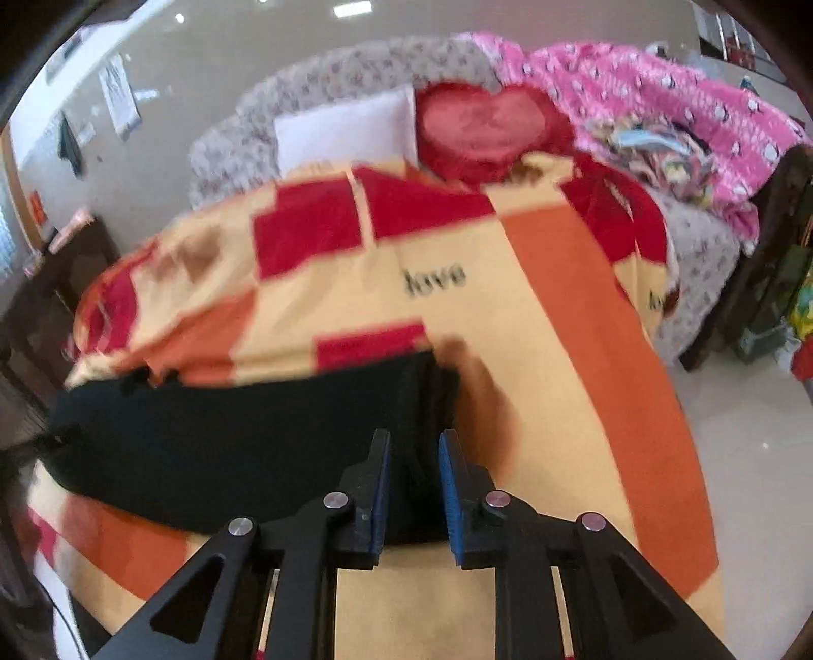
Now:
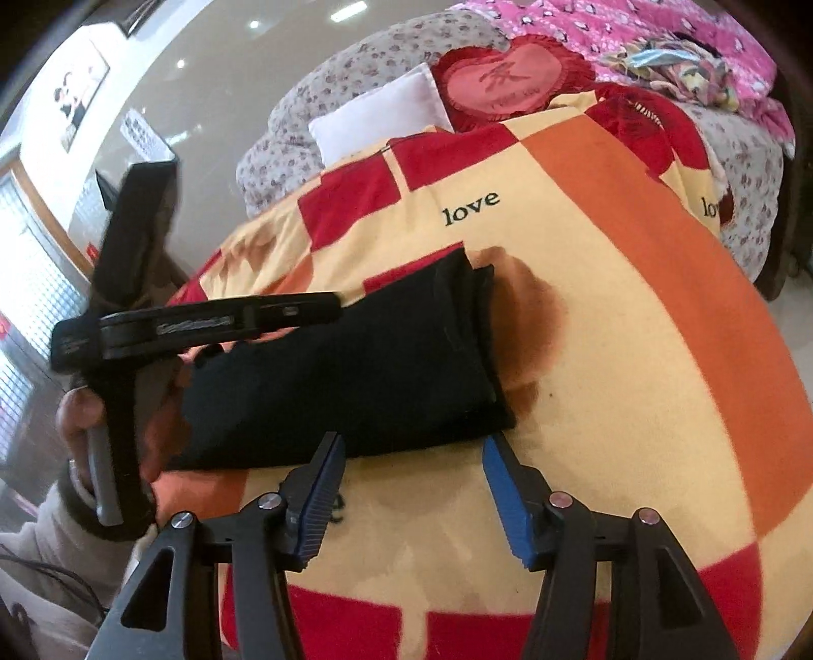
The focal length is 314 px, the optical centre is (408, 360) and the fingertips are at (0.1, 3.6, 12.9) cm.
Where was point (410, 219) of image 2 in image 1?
[370, 276]
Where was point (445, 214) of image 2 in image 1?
[408, 281]
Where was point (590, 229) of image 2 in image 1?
[550, 335]
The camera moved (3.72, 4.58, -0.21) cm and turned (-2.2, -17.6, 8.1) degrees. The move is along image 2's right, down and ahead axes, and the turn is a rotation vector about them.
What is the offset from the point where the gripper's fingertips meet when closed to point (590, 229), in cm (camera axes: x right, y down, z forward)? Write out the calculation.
Same point in image 1: (550, 335)
Lens distortion: too large to triangulate
Estimated depth: about 16.4 cm
Right of the camera: about 11.7 cm
Down from the camera: about -8.4 cm
From the fingertips = (right, down, depth) - fingertips = (11.7, -8.4, 16.4) - (0.1, 3.6, 12.9) = (11.6, -12.0, 3.5) cm
Between the fingers? no
